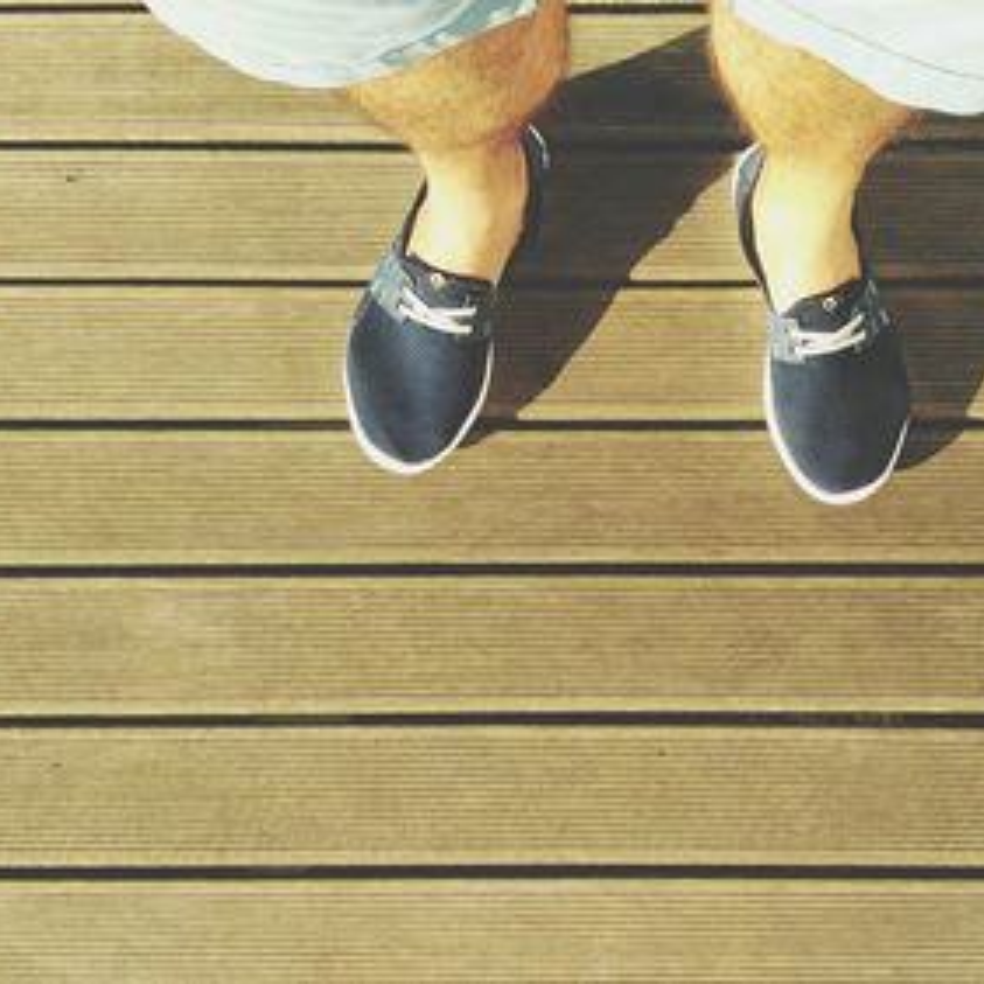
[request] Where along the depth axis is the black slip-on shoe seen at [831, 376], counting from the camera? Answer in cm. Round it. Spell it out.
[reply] one hundred fifty-nine centimetres
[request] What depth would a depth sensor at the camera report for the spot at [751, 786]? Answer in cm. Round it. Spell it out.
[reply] one hundred fifty-three centimetres
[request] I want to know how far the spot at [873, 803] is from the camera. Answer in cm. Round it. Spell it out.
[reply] one hundred fifty-three centimetres
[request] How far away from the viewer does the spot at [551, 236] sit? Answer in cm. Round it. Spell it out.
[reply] one hundred sixty-eight centimetres
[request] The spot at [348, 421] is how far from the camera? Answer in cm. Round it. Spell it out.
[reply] one hundred sixty-three centimetres
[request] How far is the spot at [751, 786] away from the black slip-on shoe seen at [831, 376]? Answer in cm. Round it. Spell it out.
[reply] thirty-one centimetres
